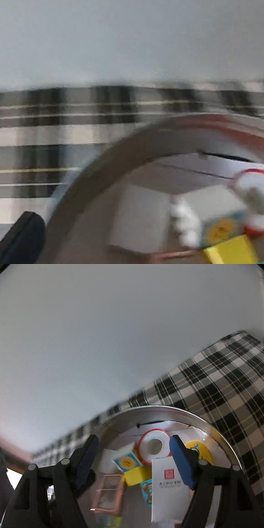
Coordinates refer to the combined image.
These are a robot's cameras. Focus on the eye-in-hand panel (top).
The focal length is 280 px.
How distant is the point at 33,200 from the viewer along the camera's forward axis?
0.211 m

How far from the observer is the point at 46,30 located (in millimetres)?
230

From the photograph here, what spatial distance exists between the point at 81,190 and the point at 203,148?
111 mm

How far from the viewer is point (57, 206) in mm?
145

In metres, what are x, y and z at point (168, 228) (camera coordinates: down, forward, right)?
(0.067, 0.184, 0.024)

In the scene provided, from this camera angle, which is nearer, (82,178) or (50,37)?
(82,178)

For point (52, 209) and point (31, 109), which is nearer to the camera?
point (52, 209)

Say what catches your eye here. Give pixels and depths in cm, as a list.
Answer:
- yellow block [230, 255]: 16.5 cm
- red-rimmed tape roll [260, 198]: 21.5 cm
- round metal tin [95, 170]: 17.7 cm

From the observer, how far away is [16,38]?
0.751 ft

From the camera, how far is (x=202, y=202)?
190 millimetres

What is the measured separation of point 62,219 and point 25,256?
80mm

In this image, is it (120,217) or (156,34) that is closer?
(120,217)

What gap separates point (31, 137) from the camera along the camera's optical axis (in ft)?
0.807

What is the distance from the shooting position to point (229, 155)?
24.2 centimetres

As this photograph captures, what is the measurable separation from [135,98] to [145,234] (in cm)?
15.1

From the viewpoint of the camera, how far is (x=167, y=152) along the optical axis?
22.5cm

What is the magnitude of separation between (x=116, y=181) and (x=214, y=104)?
0.519ft

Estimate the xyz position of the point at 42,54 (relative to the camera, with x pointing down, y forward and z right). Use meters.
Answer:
(-0.073, 0.250, -0.086)
